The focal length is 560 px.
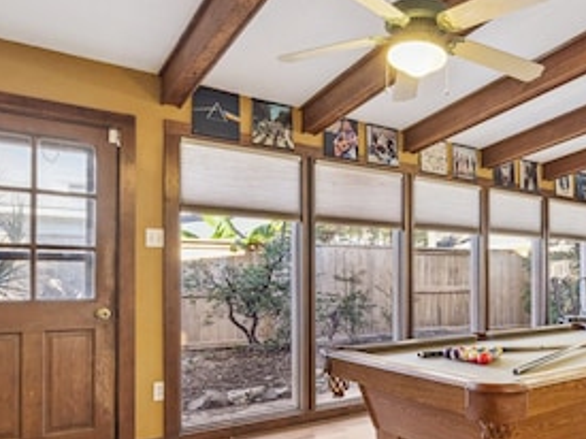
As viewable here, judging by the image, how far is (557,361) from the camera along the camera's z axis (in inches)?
87.5

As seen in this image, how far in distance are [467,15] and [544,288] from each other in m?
4.42

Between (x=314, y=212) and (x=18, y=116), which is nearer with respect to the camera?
(x=18, y=116)

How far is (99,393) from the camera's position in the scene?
12.2 feet

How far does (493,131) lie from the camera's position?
5035 millimetres

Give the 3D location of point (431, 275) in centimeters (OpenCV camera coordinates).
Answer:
(148, 60, 563)

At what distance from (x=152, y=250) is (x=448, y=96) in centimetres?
248

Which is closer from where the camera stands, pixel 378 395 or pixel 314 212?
pixel 378 395

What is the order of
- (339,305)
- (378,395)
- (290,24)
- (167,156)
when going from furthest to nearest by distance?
(339,305) → (167,156) → (290,24) → (378,395)

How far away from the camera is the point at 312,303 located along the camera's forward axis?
4387mm

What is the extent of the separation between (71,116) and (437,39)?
94.4 inches

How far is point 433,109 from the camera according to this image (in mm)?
4606

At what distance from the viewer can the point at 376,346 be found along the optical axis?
2.79m

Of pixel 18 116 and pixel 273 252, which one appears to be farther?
pixel 273 252

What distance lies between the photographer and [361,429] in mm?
4115

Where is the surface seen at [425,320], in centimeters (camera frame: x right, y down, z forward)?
(140, 106, 555)

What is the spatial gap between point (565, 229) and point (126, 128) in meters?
4.78

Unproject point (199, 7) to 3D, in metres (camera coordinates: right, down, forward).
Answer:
(-0.44, -1.11, 3.26)

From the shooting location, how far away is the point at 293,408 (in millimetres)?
4389

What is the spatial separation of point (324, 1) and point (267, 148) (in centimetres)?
142

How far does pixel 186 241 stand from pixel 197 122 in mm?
1748

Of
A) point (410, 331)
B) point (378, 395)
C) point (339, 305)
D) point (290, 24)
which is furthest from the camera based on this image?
point (339, 305)

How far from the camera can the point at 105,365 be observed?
375 centimetres
